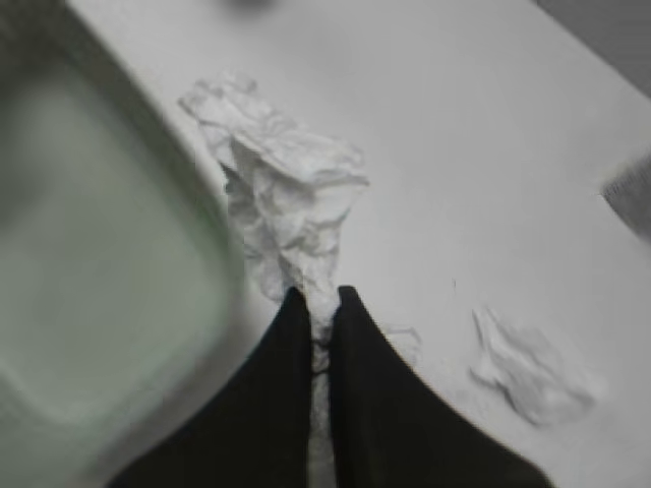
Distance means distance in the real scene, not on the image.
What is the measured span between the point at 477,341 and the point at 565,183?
0.13 m

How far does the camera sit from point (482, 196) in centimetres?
34.3

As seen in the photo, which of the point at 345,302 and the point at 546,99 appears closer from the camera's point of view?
the point at 345,302

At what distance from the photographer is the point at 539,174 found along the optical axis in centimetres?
35.1

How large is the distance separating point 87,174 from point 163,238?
55 millimetres

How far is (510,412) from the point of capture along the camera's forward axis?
0.30 metres

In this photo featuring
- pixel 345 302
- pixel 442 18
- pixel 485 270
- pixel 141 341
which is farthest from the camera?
pixel 442 18

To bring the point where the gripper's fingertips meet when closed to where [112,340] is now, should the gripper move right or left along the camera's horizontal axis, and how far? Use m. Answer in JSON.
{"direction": "left", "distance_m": 0.114}

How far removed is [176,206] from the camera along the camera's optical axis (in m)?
0.28

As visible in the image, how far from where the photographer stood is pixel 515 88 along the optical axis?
371 mm

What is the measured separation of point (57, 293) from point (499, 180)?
283 millimetres

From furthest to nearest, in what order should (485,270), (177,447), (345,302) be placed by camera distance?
(485,270) → (345,302) → (177,447)

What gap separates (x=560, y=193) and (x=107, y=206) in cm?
29.2

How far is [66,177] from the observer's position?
27.8 cm

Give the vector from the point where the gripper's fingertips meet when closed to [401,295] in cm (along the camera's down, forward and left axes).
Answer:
(1.9, 19.5, -4.8)

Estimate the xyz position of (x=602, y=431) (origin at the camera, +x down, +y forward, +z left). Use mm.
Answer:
(124, 301, -165)

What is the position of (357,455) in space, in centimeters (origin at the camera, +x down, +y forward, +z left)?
(2.8, 6.1, -0.4)

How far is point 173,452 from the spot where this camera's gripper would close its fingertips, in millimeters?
62

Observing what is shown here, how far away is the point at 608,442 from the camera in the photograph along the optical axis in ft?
0.98

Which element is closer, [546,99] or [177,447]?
[177,447]

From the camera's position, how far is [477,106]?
1.194ft

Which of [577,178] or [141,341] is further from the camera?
[577,178]

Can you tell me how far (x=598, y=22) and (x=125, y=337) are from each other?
0.39m

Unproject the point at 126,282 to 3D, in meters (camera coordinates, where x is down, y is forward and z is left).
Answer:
(0.031, 0.273, 0.110)

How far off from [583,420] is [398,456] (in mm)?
296

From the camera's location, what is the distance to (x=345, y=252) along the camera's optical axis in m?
0.32

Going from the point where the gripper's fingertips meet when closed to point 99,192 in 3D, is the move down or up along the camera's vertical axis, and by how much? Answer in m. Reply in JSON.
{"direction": "up", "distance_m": 0.044}
